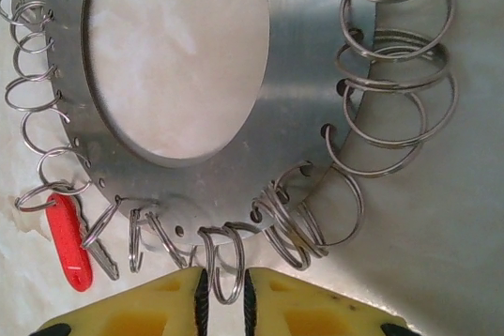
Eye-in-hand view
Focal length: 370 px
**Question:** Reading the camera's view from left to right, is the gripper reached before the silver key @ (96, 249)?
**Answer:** no

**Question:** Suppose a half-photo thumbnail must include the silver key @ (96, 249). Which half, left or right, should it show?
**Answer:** left

